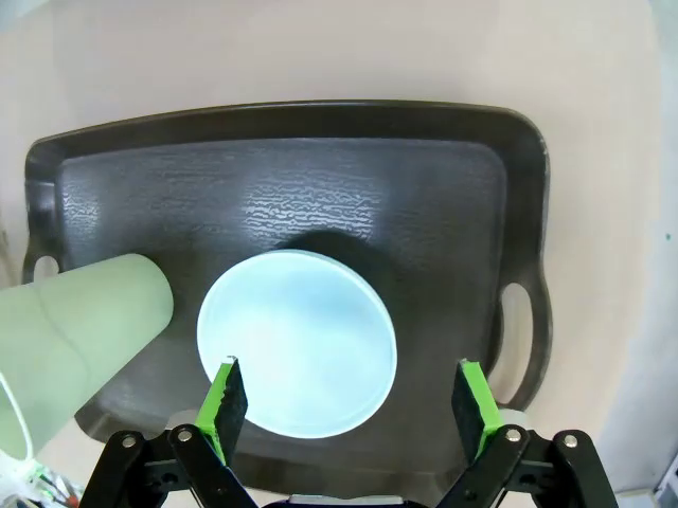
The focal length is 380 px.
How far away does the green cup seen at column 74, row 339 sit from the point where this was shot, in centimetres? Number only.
16.1

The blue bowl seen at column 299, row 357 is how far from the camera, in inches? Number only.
8.6

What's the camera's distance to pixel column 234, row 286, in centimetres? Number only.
20.2

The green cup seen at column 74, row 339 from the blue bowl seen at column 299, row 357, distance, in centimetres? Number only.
12.6

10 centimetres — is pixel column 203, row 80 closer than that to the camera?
no

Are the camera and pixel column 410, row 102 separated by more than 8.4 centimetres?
yes

